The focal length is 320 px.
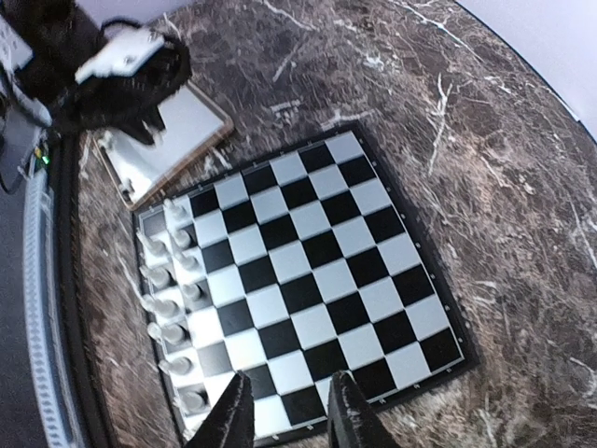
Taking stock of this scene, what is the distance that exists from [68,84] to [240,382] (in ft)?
0.837

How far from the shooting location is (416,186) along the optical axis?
31.8cm

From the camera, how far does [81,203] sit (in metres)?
0.386

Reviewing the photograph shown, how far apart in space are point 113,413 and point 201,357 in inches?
5.56

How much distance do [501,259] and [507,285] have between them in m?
0.027

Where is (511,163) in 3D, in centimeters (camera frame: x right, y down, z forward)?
(26.0, -7.1, 30.9)

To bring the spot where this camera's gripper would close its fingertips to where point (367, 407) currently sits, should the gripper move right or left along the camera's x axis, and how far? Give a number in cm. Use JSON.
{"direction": "right", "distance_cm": 1.9}

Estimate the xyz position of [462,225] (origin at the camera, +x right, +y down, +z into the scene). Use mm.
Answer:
(175, 1, 294)

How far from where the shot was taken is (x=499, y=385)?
0.754ft

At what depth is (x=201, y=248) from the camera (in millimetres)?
311

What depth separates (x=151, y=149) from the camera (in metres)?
0.394

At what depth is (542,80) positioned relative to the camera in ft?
1.142

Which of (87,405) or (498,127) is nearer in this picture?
(87,405)

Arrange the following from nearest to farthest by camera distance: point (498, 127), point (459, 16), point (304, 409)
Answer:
point (304, 409), point (498, 127), point (459, 16)

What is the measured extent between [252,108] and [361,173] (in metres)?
0.174

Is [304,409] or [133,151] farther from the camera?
[133,151]

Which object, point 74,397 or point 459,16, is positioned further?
point 459,16

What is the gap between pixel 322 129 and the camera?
36.3cm

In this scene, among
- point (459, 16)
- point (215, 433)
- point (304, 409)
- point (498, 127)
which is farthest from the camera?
point (459, 16)

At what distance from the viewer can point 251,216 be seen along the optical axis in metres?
0.316

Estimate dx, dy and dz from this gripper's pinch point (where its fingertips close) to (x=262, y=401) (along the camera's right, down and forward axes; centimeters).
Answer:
(-2.4, 10.1, 15.4)

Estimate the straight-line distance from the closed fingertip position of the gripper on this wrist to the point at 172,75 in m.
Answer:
0.187

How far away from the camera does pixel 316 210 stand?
30.7 centimetres

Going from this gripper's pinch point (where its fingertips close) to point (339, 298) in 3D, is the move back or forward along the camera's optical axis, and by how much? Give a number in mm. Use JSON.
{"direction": "forward", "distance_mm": 179}

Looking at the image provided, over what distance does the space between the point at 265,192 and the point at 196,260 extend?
0.098 metres

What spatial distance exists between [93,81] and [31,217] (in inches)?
13.41

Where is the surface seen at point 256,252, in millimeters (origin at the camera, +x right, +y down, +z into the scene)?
(-31, 26, 300)
